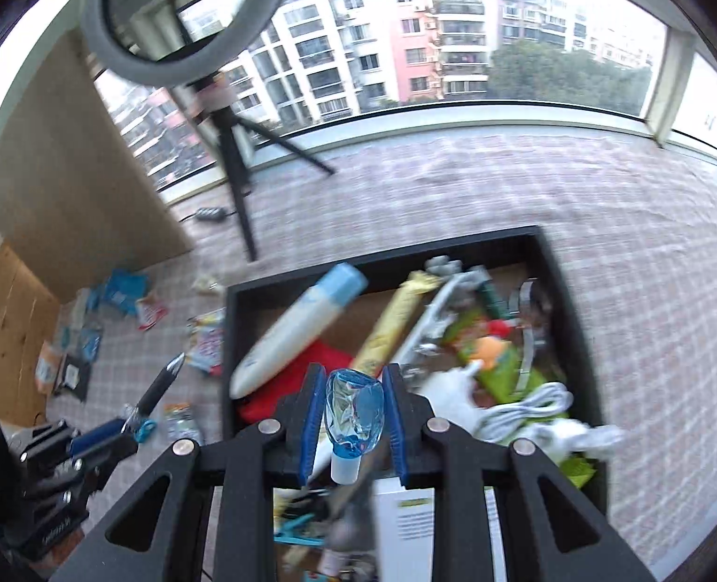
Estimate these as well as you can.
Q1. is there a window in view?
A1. Yes, there's a window along the top of the photo.

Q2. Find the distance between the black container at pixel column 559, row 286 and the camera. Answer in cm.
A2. 20.8 centimetres

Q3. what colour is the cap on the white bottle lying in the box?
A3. The cap is light blue.

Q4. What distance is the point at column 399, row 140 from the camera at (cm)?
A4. 39.5 centimetres

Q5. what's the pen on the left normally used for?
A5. Writing.

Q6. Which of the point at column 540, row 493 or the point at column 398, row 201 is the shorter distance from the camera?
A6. The point at column 540, row 493

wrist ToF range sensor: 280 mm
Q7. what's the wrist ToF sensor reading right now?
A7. 280 mm.

